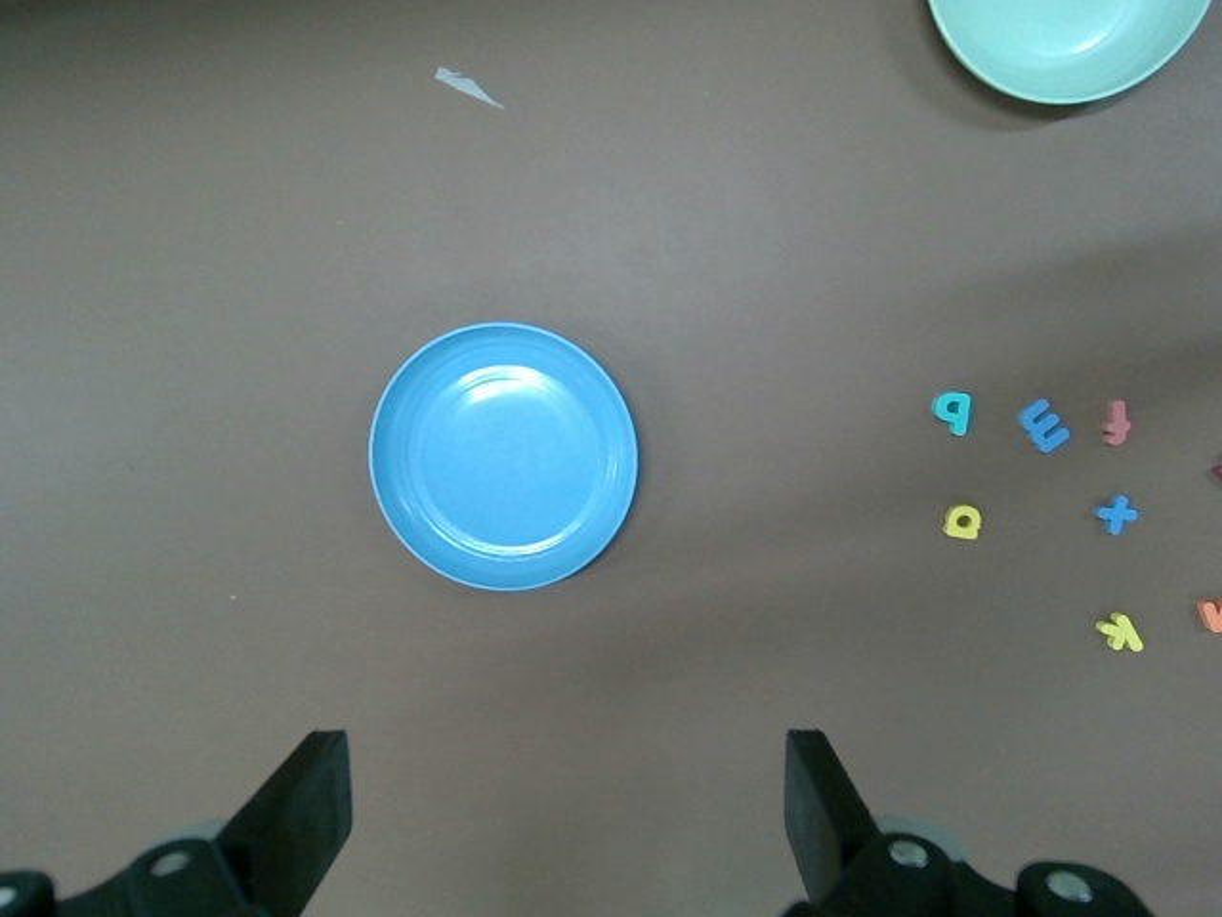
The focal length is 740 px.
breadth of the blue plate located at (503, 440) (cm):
19.9
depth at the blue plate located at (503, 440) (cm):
56.1
